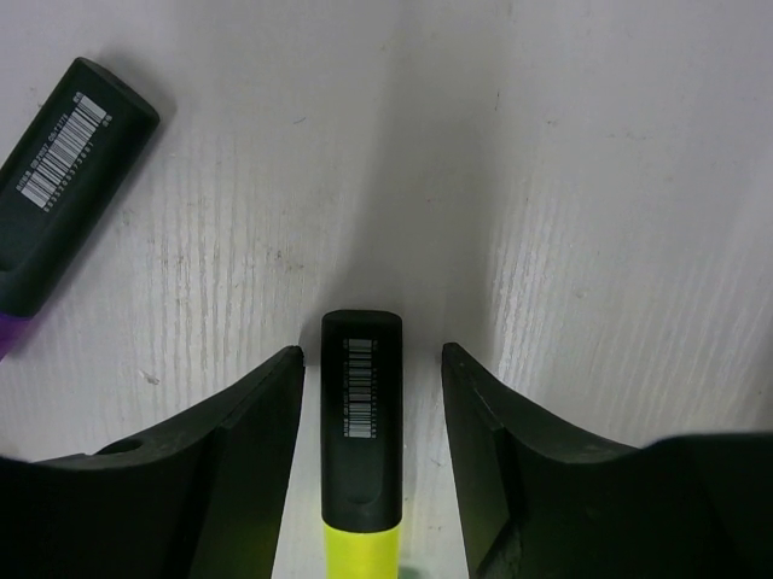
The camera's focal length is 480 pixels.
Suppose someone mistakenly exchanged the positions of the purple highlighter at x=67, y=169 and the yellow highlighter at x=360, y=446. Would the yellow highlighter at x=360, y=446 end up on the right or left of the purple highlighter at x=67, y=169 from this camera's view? Left
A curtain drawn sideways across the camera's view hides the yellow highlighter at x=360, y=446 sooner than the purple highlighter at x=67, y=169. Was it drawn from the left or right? Right
